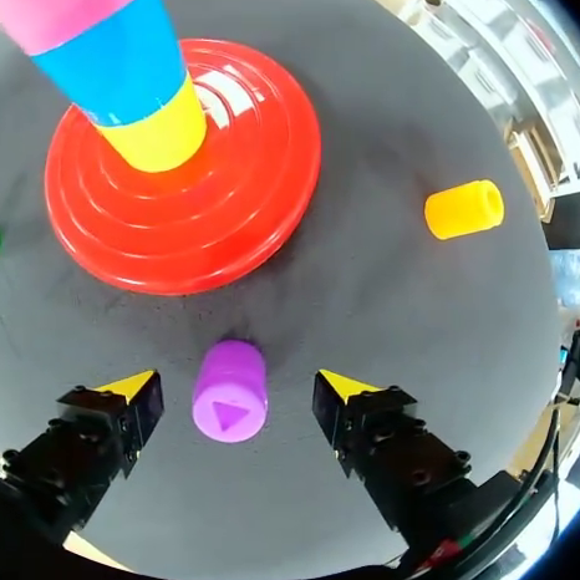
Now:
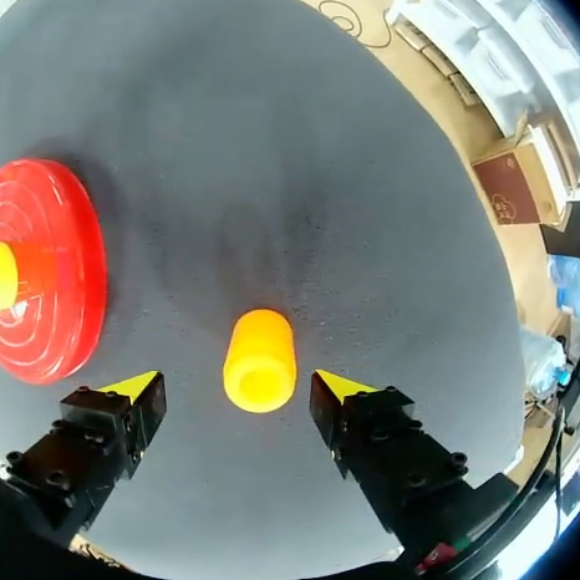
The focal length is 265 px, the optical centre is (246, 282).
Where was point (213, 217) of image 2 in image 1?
[400, 126]
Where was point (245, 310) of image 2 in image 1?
[430, 194]
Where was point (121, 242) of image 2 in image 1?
[329, 126]
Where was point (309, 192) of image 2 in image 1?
[445, 127]
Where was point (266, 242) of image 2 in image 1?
[433, 150]
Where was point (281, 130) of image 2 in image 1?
[423, 89]
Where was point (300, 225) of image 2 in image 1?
[446, 145]
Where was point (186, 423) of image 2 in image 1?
[384, 317]
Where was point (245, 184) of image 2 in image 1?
[414, 113]
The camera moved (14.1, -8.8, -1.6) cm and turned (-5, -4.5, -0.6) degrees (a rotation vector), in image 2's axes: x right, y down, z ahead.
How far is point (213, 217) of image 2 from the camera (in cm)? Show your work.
In image 1: (400, 126)
Lens distortion: too large to triangulate
Estimated depth ≈ 13.8 cm
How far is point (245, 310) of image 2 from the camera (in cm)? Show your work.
In image 1: (430, 194)
Lens distortion: too large to triangulate
Estimated depth ≈ 14.4 cm
